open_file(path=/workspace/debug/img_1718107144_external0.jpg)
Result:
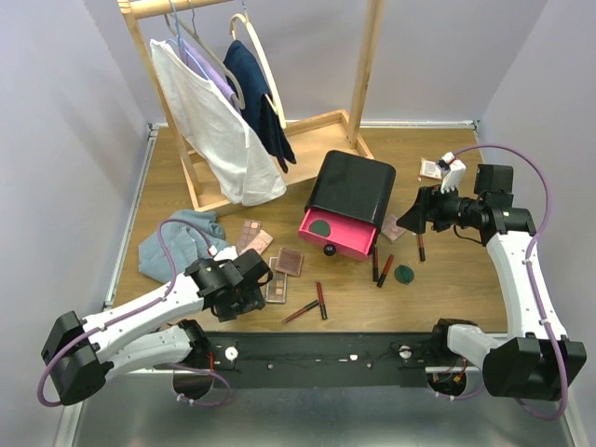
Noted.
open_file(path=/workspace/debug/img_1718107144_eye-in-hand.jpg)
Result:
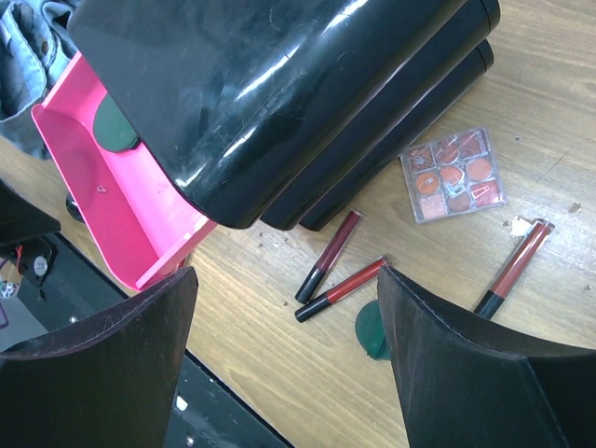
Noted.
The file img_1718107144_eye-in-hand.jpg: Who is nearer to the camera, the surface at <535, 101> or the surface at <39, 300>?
the surface at <535, 101>
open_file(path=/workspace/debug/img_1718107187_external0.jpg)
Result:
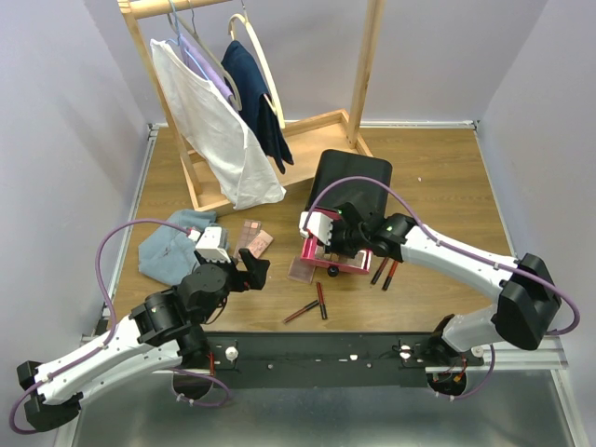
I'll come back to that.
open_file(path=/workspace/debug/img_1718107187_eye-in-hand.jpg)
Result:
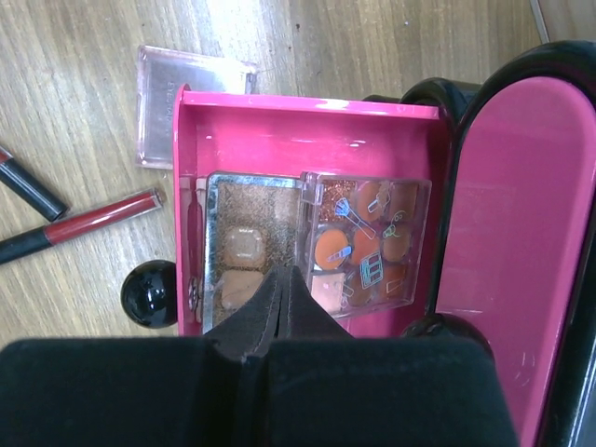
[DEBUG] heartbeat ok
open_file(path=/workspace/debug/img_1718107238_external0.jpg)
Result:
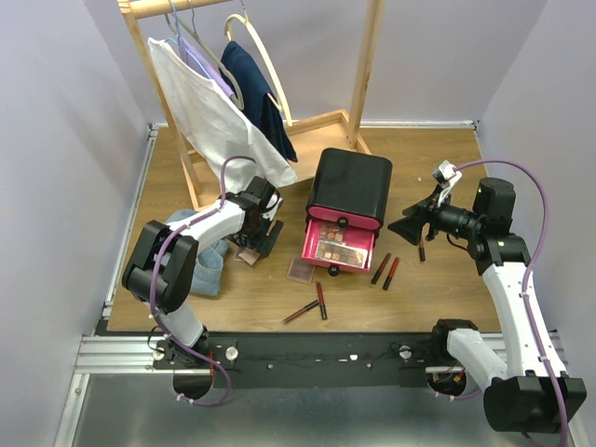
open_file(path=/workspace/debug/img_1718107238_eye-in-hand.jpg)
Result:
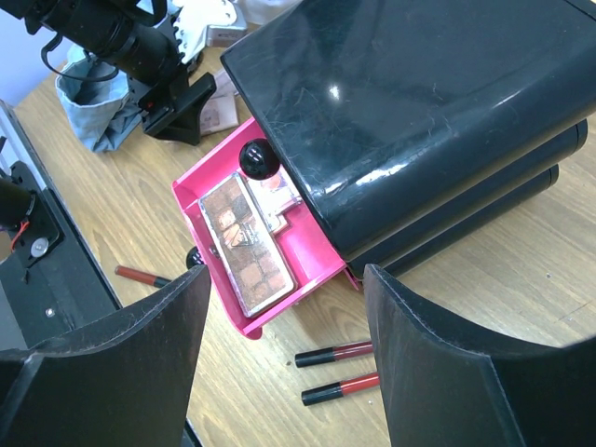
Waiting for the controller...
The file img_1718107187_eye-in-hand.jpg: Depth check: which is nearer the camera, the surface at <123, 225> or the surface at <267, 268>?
the surface at <267, 268>
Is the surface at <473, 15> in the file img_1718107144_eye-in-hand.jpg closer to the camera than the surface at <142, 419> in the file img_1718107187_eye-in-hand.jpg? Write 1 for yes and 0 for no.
0
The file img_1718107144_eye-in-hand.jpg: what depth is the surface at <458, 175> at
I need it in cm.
approx. 30.1 centimetres
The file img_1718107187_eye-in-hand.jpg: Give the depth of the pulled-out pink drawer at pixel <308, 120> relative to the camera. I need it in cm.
approx. 16.0 centimetres
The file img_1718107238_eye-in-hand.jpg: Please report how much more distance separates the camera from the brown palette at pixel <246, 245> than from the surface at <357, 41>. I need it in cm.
approx. 8.5 centimetres
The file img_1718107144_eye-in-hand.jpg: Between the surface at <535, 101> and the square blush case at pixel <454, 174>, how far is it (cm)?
approx. 8.1 centimetres
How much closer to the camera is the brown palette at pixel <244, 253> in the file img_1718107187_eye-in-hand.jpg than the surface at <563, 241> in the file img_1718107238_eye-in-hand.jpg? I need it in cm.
16.1 centimetres
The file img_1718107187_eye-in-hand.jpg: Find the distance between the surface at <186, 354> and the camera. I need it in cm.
approx. 3.5 centimetres
